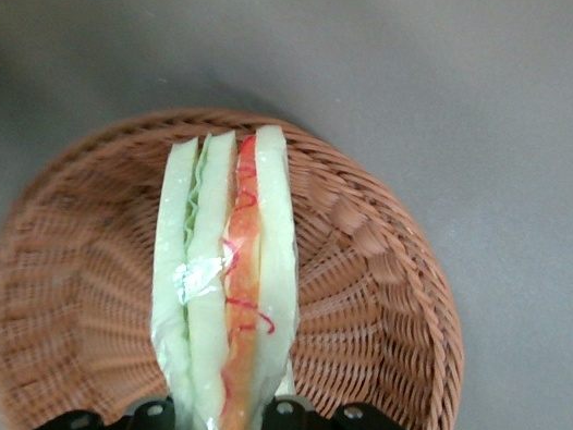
- In terms of distance from the camera, does the sandwich near (224, 293) exceed the basket near (388, 305)? Reply YES or NO.
- NO.
- the spot at (75, 196) or the spot at (169, 191) nearer to camera
- The spot at (169, 191).
- What is the distance between the camera and the spot at (352, 372)?
- 11.1 in.
- Where along the depth axis is the spot at (161, 100), counting from the camera?
- 11.0 in.
